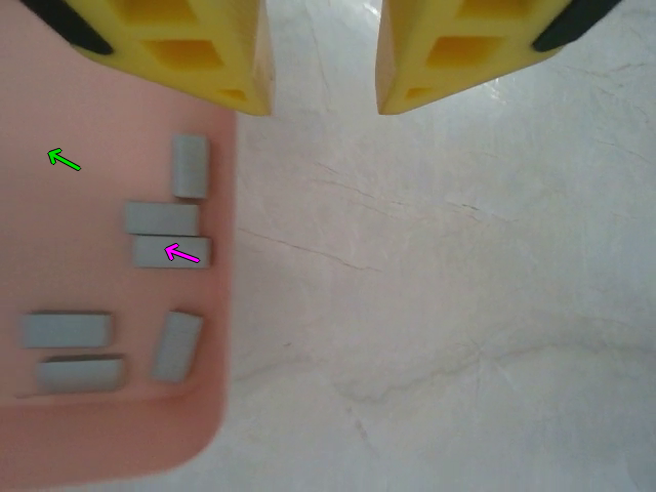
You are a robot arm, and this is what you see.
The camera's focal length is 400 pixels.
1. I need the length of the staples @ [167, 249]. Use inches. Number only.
1.1
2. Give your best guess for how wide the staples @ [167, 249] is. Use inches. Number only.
0.5
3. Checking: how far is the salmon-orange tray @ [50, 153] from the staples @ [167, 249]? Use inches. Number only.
2.2
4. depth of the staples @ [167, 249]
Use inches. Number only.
6.3
